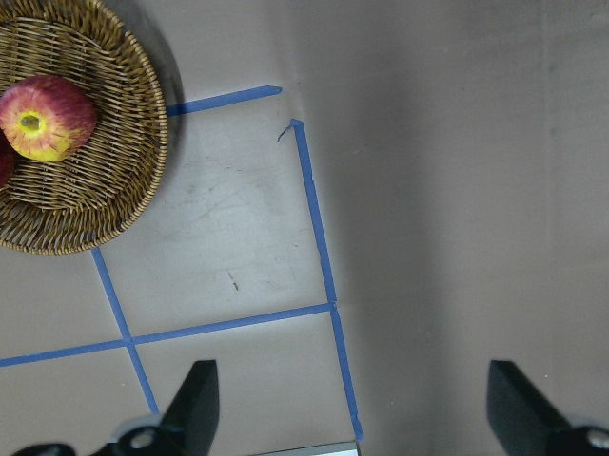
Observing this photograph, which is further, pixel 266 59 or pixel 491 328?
pixel 491 328

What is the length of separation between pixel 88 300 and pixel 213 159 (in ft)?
0.696

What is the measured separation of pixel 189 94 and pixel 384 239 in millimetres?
238

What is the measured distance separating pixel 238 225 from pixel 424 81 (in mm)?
228

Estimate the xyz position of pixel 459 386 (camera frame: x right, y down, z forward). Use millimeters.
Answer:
(171, 185, 518)

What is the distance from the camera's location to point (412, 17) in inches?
15.39

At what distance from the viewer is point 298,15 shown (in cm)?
39.0

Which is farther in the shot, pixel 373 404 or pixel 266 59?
pixel 373 404

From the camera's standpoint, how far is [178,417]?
0.107m

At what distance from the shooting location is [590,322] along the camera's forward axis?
492 millimetres

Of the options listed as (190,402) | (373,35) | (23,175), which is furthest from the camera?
(23,175)

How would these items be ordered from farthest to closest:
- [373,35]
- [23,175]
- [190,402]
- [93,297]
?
1. [93,297]
2. [23,175]
3. [373,35]
4. [190,402]

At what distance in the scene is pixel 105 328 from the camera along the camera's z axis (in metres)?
0.492

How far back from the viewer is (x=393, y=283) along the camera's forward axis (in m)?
0.475

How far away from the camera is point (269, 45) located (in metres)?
0.398

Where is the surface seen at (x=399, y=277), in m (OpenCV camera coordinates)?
(0.092, 0.053, 0.473)

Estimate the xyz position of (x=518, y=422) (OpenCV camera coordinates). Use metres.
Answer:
(0.053, 0.050, 0.114)

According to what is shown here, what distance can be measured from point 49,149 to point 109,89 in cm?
7.8

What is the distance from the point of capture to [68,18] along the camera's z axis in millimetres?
382

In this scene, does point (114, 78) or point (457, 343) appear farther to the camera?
point (457, 343)

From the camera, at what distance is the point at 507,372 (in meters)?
0.125

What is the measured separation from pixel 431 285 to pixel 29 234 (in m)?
0.408

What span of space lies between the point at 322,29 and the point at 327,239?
0.200 m
